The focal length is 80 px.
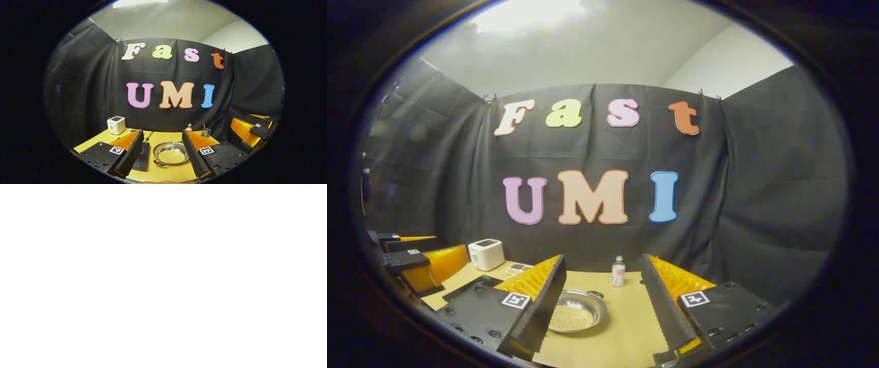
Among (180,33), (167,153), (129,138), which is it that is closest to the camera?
(129,138)

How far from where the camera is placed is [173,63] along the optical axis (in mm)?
844

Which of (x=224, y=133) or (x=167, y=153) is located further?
(x=224, y=133)

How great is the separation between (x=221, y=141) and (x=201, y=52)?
1.386 meters

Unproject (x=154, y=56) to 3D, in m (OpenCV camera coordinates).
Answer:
(-0.102, -0.500, 0.862)

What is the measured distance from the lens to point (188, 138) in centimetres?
10.2

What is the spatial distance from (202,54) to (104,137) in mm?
1490

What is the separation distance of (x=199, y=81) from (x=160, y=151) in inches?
32.85

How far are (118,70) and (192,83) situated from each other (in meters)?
0.900

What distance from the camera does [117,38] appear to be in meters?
0.913

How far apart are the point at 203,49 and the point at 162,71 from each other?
66.8 centimetres

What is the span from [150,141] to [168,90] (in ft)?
1.945

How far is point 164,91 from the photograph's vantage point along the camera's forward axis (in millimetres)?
822

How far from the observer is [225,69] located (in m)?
0.772

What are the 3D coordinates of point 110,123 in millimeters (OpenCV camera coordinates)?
(-485, 318, 591)

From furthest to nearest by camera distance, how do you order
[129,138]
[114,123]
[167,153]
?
[114,123] → [167,153] → [129,138]

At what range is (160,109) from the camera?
839 mm

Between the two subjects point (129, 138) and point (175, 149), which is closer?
point (129, 138)

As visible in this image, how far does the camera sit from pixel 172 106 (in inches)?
32.83

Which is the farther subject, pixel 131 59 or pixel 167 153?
pixel 131 59

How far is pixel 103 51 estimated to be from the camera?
715 millimetres

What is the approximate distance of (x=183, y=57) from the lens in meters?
0.847

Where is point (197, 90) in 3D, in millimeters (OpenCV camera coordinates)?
(358, -34, 830)
